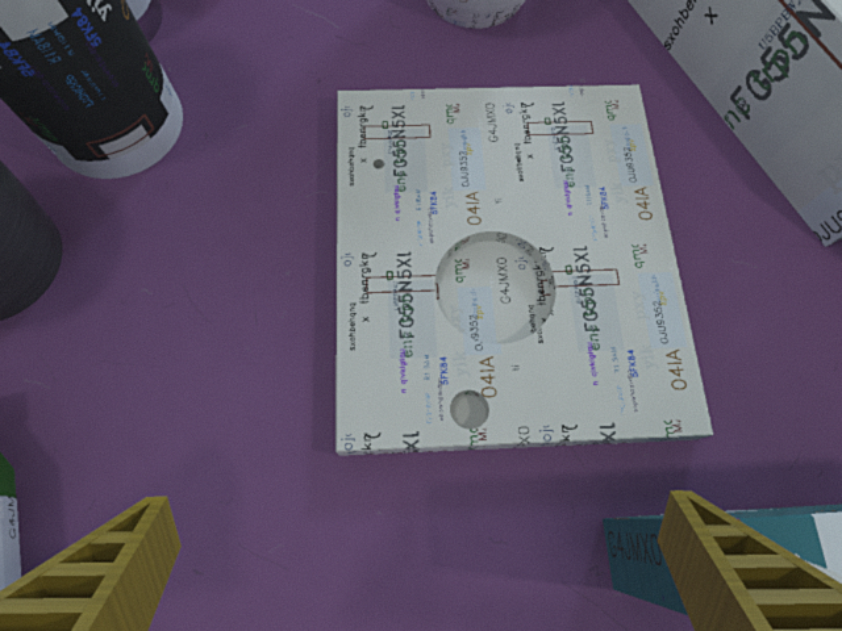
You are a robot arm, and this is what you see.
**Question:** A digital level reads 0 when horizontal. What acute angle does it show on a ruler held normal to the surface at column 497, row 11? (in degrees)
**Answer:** 19°

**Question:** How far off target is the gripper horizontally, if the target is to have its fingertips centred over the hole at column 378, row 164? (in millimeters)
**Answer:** 163 millimeters

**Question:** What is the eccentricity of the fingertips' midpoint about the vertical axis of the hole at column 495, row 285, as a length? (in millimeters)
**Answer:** 105 millimeters

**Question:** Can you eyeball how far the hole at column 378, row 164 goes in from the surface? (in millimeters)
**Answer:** 6 millimeters

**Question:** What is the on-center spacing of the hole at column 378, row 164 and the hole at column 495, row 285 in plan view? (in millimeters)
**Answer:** 83 millimeters

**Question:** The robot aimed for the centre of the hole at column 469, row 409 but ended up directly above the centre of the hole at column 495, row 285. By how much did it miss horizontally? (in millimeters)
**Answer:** 57 millimeters

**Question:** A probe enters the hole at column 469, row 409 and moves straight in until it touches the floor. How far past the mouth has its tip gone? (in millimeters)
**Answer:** 10 millimeters

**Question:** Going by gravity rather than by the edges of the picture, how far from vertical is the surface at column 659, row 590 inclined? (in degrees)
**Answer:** 0°

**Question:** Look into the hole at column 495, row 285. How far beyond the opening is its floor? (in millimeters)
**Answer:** 10 millimeters

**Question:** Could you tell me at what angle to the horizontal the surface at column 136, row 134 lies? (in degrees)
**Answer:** 90°

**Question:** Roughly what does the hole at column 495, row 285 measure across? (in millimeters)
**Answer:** 55 millimeters

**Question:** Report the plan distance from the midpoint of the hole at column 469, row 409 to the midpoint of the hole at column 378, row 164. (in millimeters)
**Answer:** 126 millimeters

